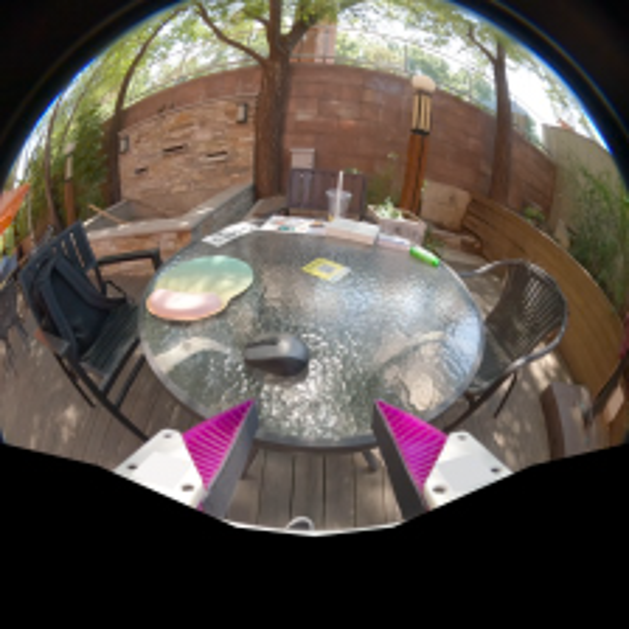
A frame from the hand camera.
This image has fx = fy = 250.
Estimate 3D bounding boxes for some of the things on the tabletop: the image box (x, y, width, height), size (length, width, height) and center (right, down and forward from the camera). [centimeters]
black computer mouse: [244, 334, 65, 42], [8.8, 4.1, 3.4], [-5.2, 5.6, 32.3] cm

